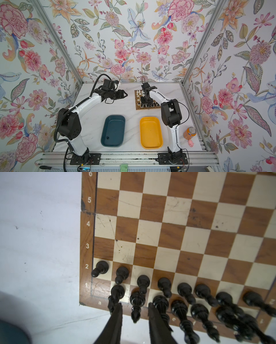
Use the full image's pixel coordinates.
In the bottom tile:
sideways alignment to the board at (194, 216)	6.4 centimeters right
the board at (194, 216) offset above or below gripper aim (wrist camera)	7.4 centimeters up
